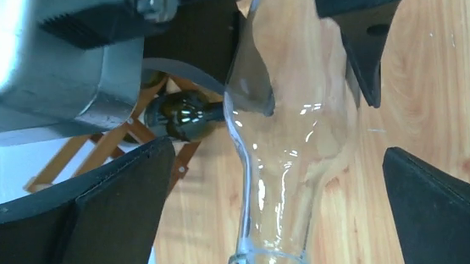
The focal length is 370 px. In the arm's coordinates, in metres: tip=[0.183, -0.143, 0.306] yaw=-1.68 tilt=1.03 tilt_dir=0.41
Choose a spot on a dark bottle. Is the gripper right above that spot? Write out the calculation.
Dark bottle: at (184, 117)
Going straight down, the gripper lands at: (463, 119)
Error right in the image ≈ -0.323 m
Error up in the image ≈ -0.009 m
Image right, in the arm's axes = (cos(yaw), sin(yaw)) = (cos(-1.68), sin(-1.68)) = (-0.109, -0.994)
Image up, in the arm's axes = (-sin(yaw), cos(yaw)) = (0.994, -0.109)
Move = error right × image right + error up × image up = -0.323 × (-0.109, -0.994) + (-0.009) × (0.994, -0.109) = (0.026, 0.322) m
Goal = tip + move = (0.183, -0.143) + (0.026, 0.322) = (0.209, 0.179) m
Length of the move = √(0.026² + 0.322²) = 0.323 m
Lined up (within 0.02 m)? 0.323 ≥ 0.02, so no
